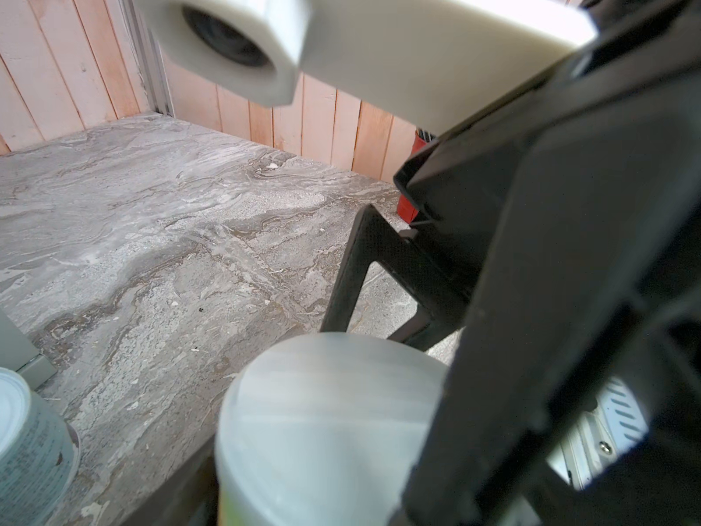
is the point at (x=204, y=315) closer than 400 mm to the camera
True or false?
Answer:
true
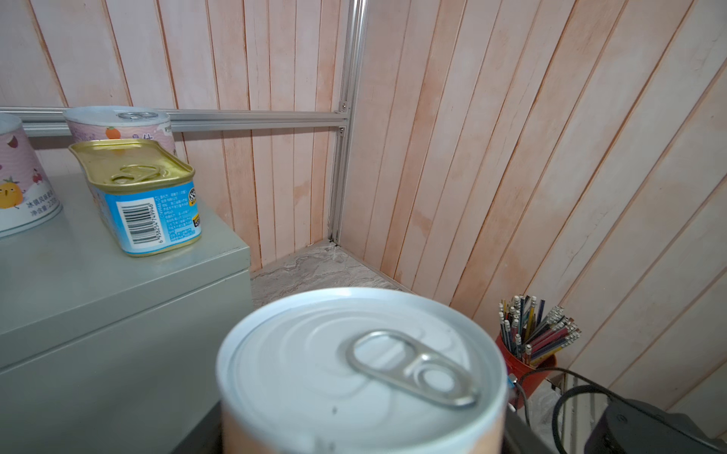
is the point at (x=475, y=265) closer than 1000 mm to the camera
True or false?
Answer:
true
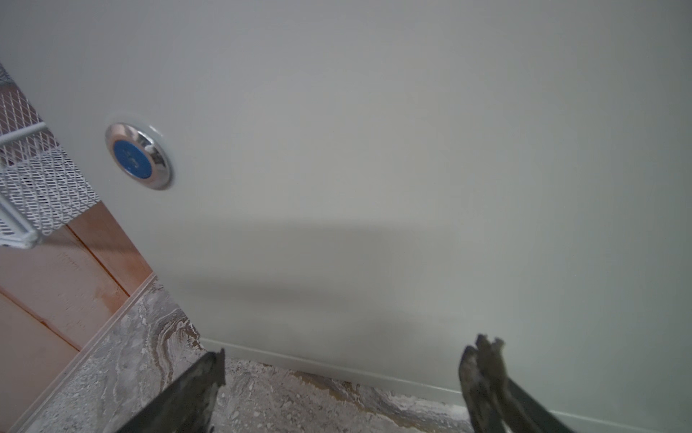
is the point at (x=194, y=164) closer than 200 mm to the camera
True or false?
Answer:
true
